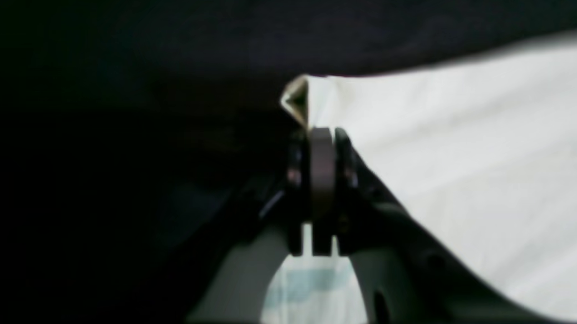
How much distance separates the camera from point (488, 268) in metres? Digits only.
0.172
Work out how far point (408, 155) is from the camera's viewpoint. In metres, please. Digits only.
0.166
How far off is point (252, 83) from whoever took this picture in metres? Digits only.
0.166
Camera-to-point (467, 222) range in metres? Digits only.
0.171
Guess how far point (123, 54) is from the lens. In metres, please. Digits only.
0.168
